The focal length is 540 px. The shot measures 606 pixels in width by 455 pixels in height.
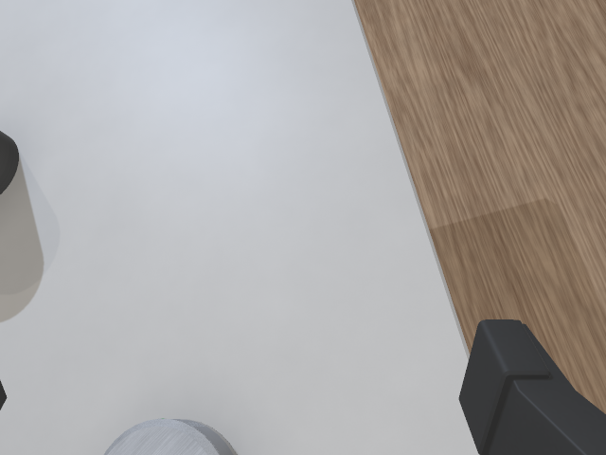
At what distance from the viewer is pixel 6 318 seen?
382 millimetres

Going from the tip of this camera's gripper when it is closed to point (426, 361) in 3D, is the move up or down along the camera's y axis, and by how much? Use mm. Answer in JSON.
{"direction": "down", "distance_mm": 48}

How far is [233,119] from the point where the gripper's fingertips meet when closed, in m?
0.305

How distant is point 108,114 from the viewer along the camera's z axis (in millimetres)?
425

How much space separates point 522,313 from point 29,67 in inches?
38.50

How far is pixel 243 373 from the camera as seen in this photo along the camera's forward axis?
0.329 meters

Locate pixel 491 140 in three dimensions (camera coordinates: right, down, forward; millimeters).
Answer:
(422, -194, 1233)

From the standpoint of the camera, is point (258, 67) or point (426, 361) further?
point (258, 67)

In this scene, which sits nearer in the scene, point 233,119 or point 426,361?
point 426,361

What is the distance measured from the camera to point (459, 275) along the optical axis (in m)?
1.149

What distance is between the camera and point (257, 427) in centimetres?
31.6

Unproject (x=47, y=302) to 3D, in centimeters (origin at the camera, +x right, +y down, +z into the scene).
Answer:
(-18.5, 5.5, 37.8)

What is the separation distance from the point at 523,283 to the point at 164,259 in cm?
92.6

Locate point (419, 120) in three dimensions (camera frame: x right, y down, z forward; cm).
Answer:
(27.5, -25.2, 129.1)

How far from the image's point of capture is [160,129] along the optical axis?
407 millimetres

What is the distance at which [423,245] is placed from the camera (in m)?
0.331

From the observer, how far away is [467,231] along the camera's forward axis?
117.6 cm

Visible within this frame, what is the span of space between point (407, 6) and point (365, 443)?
1.328m

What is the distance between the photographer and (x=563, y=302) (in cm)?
108.6

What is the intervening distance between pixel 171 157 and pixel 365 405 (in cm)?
22.2

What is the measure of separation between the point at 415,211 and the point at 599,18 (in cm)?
120.9

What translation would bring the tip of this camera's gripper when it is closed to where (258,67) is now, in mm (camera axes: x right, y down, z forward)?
(-18, -149, 294)

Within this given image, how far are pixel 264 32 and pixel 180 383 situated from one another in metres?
0.267
